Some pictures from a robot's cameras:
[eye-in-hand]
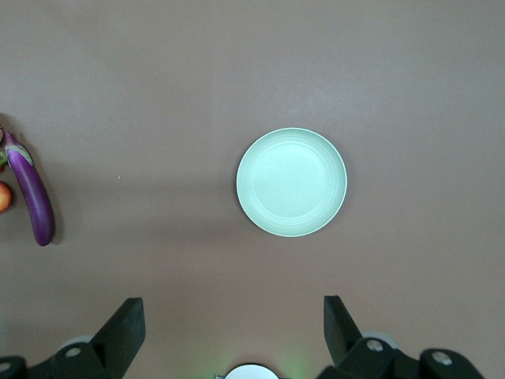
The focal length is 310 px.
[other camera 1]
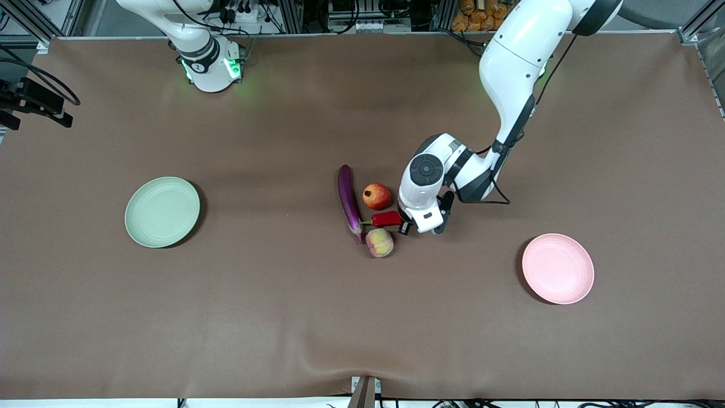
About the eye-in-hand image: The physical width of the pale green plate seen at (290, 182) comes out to 22 cm.
